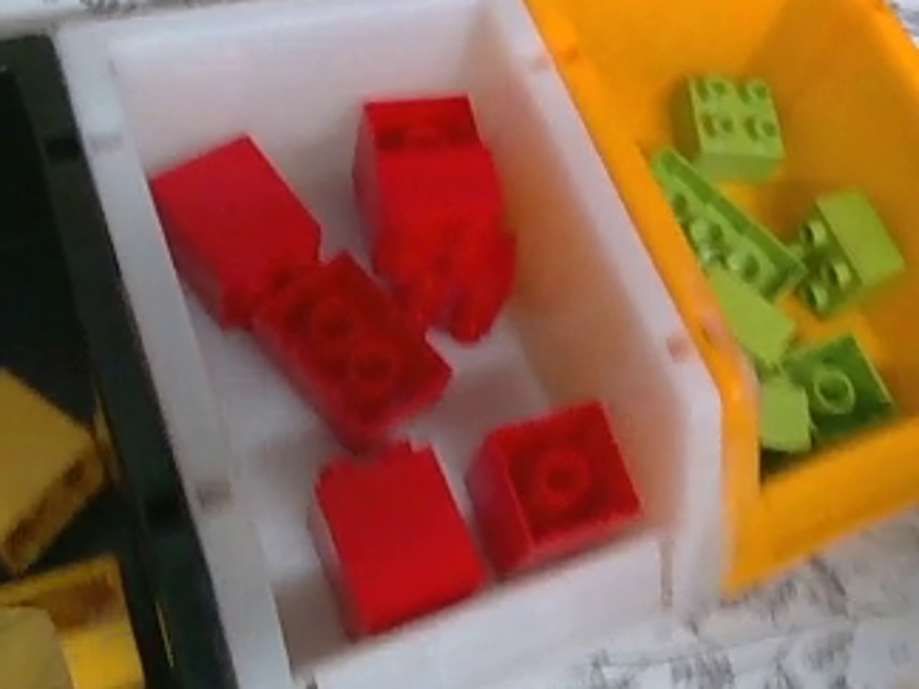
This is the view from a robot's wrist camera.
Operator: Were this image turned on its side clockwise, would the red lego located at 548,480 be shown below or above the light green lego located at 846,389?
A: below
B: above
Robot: B
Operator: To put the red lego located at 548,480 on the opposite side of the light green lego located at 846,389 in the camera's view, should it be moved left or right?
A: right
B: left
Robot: A
